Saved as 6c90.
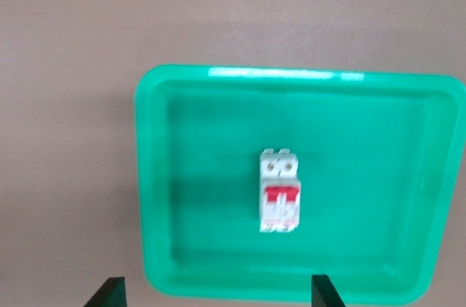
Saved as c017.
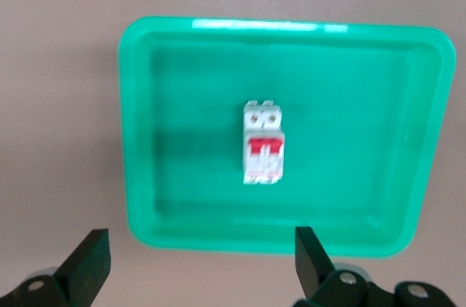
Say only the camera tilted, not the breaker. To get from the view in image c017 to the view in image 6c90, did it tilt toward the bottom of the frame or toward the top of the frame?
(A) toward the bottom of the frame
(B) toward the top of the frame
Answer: (B) toward the top of the frame
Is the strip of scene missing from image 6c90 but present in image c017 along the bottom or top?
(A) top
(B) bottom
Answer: (B) bottom
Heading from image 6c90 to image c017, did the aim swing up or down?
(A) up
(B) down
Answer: (B) down
